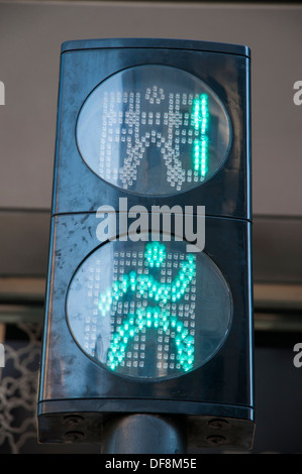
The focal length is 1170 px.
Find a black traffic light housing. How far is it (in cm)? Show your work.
Pixel: (117, 269)
Opposite edges: (144, 411), (154, 39)
Size in pixels = √((154 − 144)² + (411 − 39)²) = 372 px
True size ≈ 46.3 cm
Depth = focal length × true size ÷ size in pixels = 1170 × 46.3 ÷ 372 = 145.6 cm
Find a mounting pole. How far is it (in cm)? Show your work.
Pixel: (143, 435)
Opposite edges: (103, 435), (186, 435)
Size in pixels = 186 − 103 = 83 px
True size ≈ 9.7 cm
Depth = focal length × true size ÷ size in pixels = 1170 × 9.7 ÷ 83 = 136.7 cm
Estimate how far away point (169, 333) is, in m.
1.40
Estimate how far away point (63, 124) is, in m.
1.54
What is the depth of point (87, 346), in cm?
140.8
